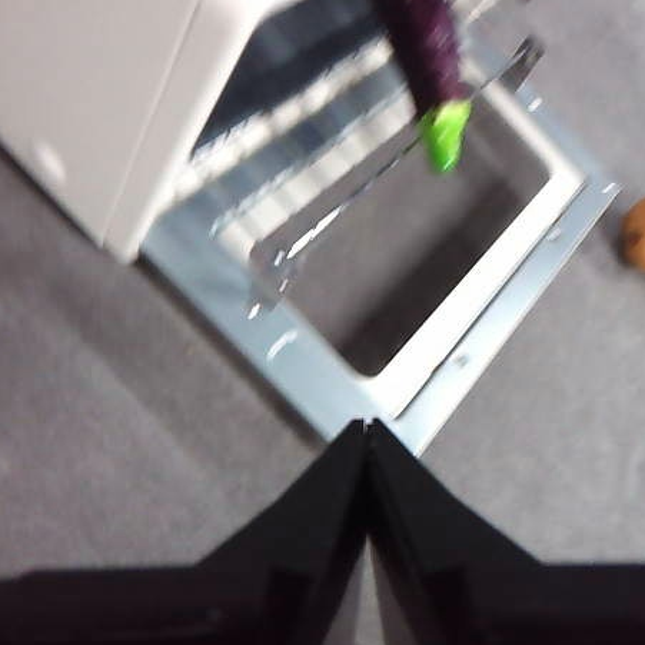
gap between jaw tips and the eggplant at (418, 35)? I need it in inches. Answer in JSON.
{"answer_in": 10.1}
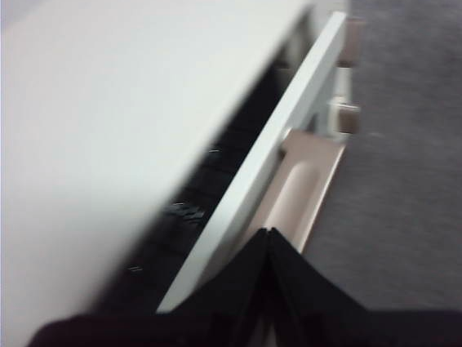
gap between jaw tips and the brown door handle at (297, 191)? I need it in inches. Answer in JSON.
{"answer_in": 1.3}
